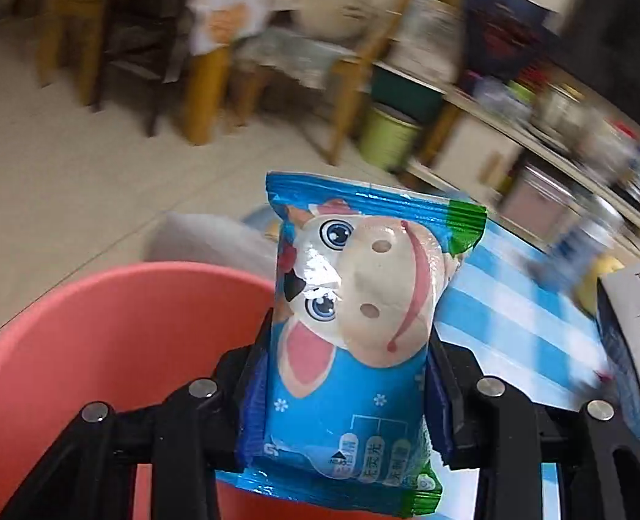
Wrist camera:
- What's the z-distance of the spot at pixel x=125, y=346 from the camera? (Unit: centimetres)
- approximately 21.5 cm
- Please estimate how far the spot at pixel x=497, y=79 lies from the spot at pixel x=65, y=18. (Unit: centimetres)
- approximately 188.4 cm
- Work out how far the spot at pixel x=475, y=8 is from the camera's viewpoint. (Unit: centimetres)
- approximately 108.4 cm
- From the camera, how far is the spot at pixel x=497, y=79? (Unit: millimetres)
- approximately 1173 mm
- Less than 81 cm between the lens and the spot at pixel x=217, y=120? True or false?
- false
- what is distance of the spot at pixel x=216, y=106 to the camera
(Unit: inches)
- approximately 46.8 in
